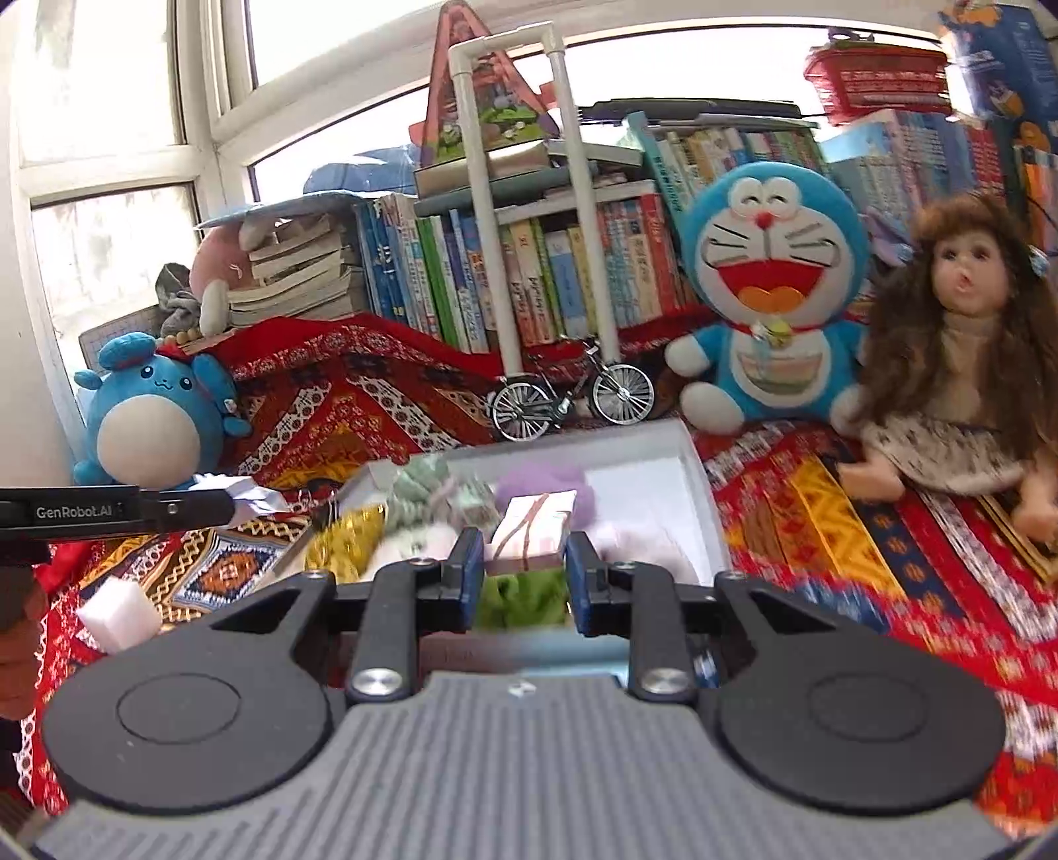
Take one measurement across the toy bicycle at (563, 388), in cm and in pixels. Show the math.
Physical span ≈ 17.4 cm
Edge pixels: (488, 400), (647, 375)
Span in the image = sqrt((647 - 488)^2 + (400 - 375)^2) = 161 px
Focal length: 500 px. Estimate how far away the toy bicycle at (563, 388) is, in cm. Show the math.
Depth = focal length * physical span / span in the image = 500 * 17.4 / 161 = 54.0 cm
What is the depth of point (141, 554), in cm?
43.2
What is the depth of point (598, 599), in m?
0.089
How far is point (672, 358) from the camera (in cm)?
46.4
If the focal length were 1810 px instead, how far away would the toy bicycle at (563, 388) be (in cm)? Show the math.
Depth = focal length * physical span / span in the image = 1810 * 17.4 / 161 = 195.6 cm
